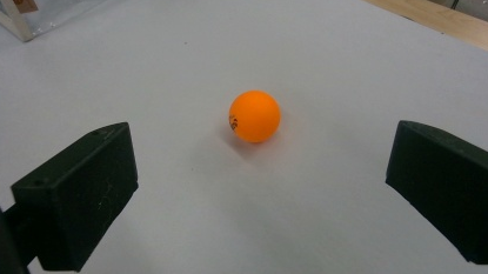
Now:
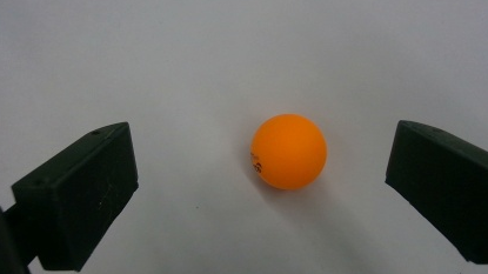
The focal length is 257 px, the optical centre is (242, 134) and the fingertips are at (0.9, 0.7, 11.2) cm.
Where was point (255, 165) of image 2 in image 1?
[233, 122]
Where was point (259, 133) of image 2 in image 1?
[234, 103]
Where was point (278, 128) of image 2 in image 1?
[246, 97]
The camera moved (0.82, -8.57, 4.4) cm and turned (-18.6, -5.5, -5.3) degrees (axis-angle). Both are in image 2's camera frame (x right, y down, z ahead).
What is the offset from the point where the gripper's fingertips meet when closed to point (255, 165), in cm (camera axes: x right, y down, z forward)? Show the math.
Same point in image 1: (233, 122)
Lens distortion: small
Without the rotation = (233, 122) rotated by (18.6, 5.5, 5.3) degrees = (263, 34)
Shift in y = 34 - 165 = -131 px
Pixels from centre = 34 - 134 = -100 px
Depth = (focal length * move down - pixels from centre * move ahead) / shift = (257 * (-8.57) - (-100) * 4.4) / (-131) = (-2202.49 - (-440)) / (-131) = -1762.49 / (-131) = 13.5 cm
Right of the camera = (x - centre x) * depth / focal length = (255 - 242) * 13.5 / 257 = 0.7 cm
Down from the camera = (y - centre y) * depth / focal length = (165 - 134) * 13.5 / 257 = 1.6 cm
From the fingertips = (right, down, depth) - fingertips = (0.7, 1.6, 13.5) - (0.9, 0.7, 11.2) = (-0.2, 0.9, 2.3) cm
If I closed now, would that point be between the fingertips? no
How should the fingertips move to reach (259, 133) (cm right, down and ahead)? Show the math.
Same point in image 1: (234, 103)
Lens distortion: small
Without the rotation = (234, 103) rotated by (18.6, 5.5, 5.3) degrees = (267, 12)
Shift in y = 12 - 133 = -121 px
Pixels from centre = 12 - 134 = -122 px
Depth = (focal length * move down - pixels from centre * move ahead) / shift = (257 * (-8.57) - (-122) * 4.4) / (-121) = (-2202.49 - (-536.8)) / (-121) = -1665.69 / (-121) = 13.8 cm
Right of the camera = (x - centre x) * depth / focal length = (259 - 242) * 13.8 / 257 = 0.9 cm
Down from the camera = (y - centre y) * depth / focal length = (133 - 134) * 13.8 / 257 = -0.1 cm
From the fingertips = (right, down, depth) - fingertips = (0.9, -0.1, 13.8) - (0.9, 0.7, 11.2) = (0.0, -0.8, 2.6) cm
If I closed now, would that point be between the fingertips? no
